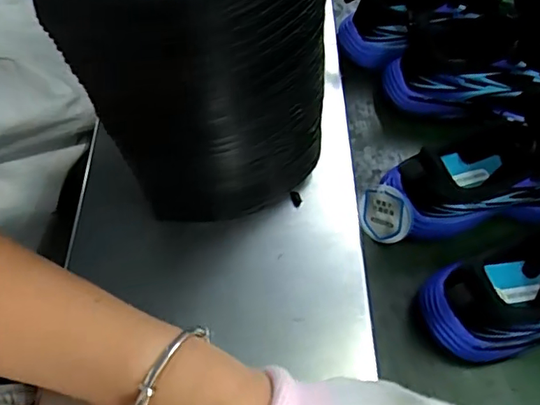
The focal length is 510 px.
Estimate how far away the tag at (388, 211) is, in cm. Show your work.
Endpoints: (385, 184), (385, 244)
Actual size: about 5.0 cm
Apparent size = 244 - 184 = 60 px
Depth = focal length * actual size / apparent size = 510 * 5.0 / 60 = 42.5 cm
